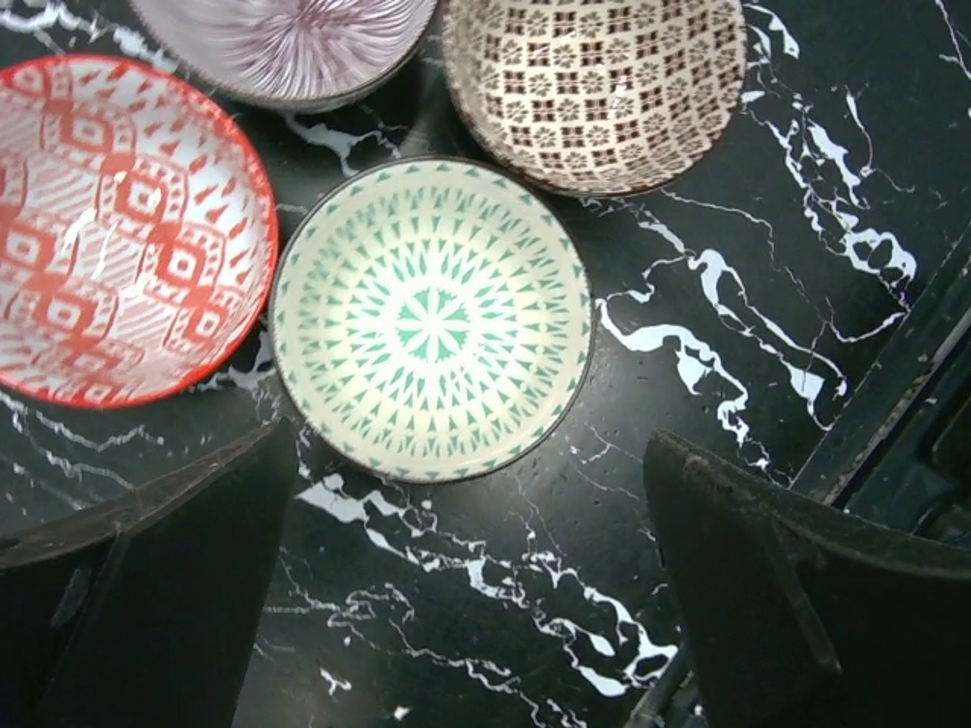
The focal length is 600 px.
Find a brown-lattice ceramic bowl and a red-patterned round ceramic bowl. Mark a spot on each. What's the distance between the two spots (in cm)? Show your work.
Brown-lattice ceramic bowl: at (592, 91), depth ≈ 26.6 cm
Red-patterned round ceramic bowl: at (122, 228), depth ≈ 24.3 cm
Offset in the image plane ≈ 20.9 cm
Depth offset = 26.6 - 24.3 = 2.3 cm
Distance = √(offset in the image plane² + depth offset²) = √(20.9² + 2.3²) = 21.0 cm
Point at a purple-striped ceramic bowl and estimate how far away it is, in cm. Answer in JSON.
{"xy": [290, 38], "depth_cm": 24.6}
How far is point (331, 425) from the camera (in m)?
0.212
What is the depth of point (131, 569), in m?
0.079
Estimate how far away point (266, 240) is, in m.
0.213
